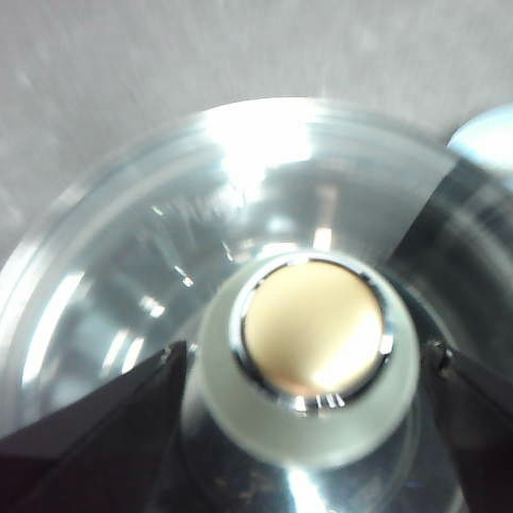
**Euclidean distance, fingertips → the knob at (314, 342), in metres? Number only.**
0.004

